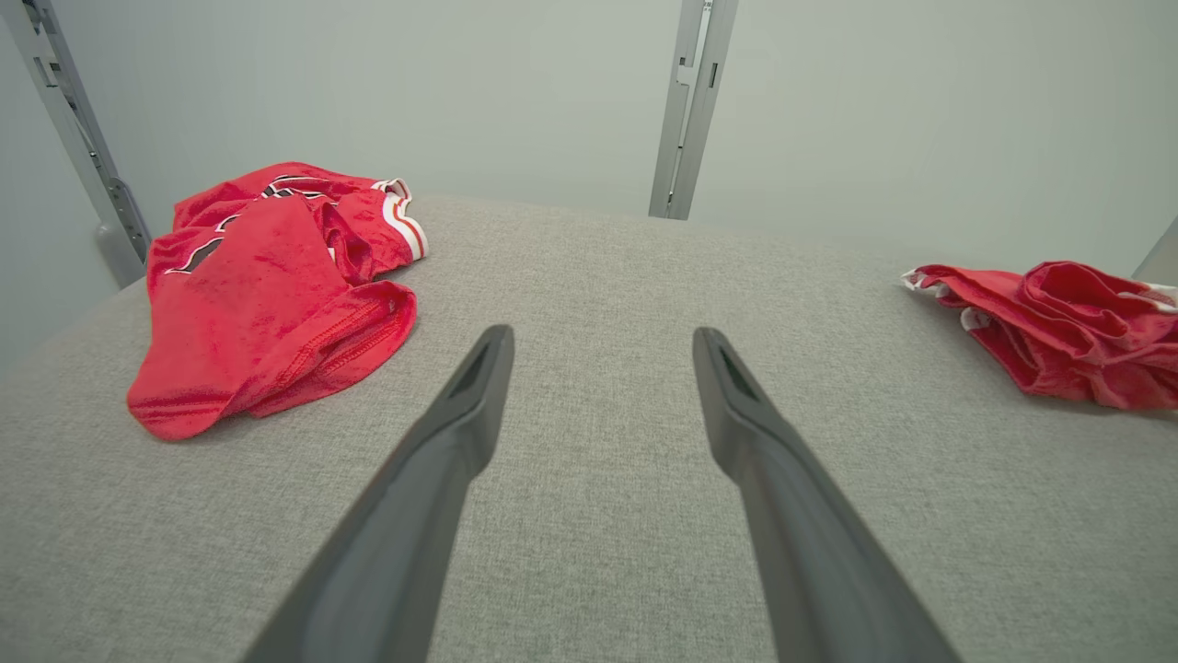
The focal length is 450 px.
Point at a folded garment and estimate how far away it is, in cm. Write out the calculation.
Pixel: (1058, 331)
Edge pixels: (1033, 394), (1054, 261)
Span in the image = √((1054 - 1033)² + (394 - 261)²) = 135 px
Actual span ≈ 8.4 cm
Depth = focal length × actual span / span in the image = 450 × 8.4 / 135 = 28.0 cm
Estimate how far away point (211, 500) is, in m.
0.19
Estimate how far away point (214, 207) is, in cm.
35.2
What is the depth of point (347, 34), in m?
0.68
